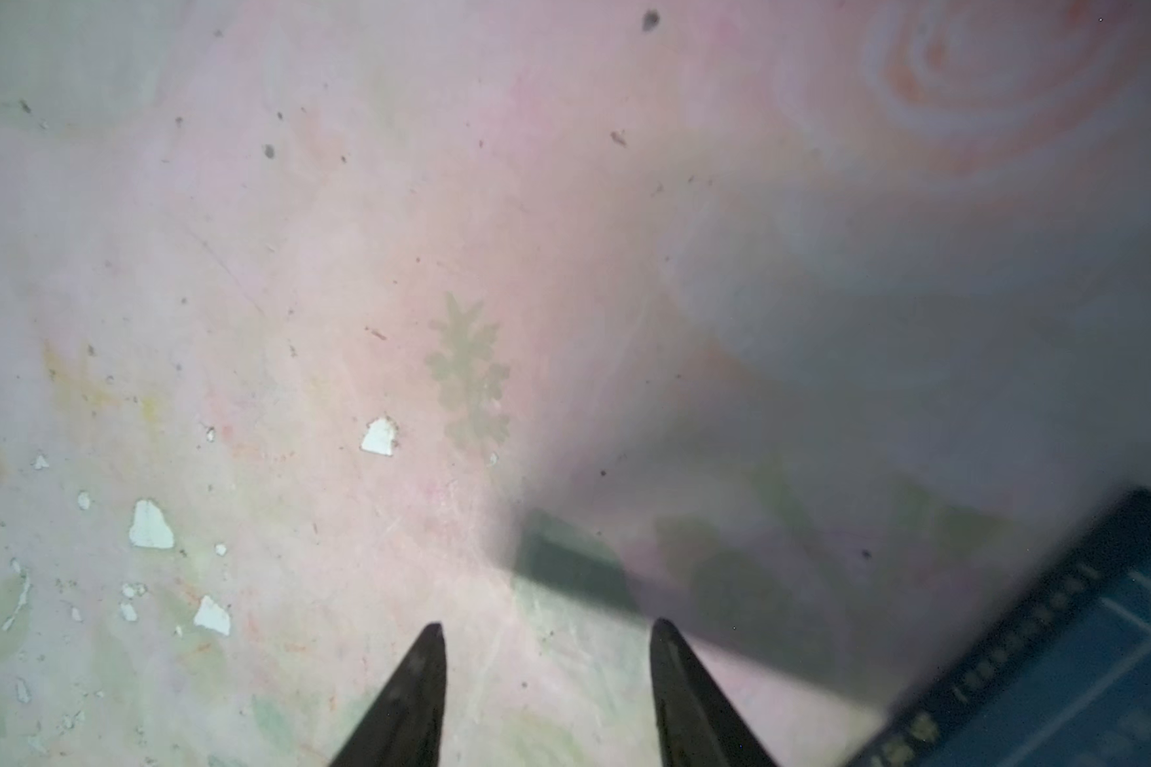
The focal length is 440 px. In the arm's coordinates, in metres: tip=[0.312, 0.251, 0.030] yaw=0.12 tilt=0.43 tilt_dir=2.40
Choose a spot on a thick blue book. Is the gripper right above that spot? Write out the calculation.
Thick blue book: at (1048, 697)
Spot straight below the gripper: (569, 590)
Offset right in the image ≈ 0.088 m
Offset up in the image ≈ 0.001 m
Image right, in the arm's axes = (cos(yaw), sin(yaw)) = (cos(0.12), sin(0.12)) = (0.993, 0.120)
Image up, in the arm's axes = (-sin(yaw), cos(yaw)) = (-0.120, 0.993)
Move = offset right × image right + offset up × image up = 0.088 × (0.993, 0.120) + 0.001 × (-0.120, 0.993) = (0.087, 0.012) m
Target = tip + move = (0.312, 0.251) + (0.087, 0.012) = (0.399, 0.263) m
Length of the move = √(0.087² + 0.012²) = 0.088 m
Lined up (within 0.02 m)? 0.088 ≥ 0.02, so no
